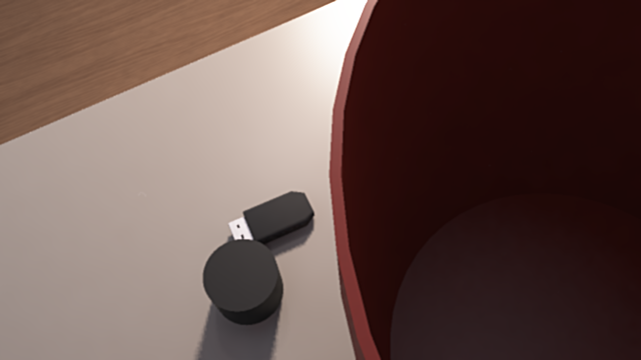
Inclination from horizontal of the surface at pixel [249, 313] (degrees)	89
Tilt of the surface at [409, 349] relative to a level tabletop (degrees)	0
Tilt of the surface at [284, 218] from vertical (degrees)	90
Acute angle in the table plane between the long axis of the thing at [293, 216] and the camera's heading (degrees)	70
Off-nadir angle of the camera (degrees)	29
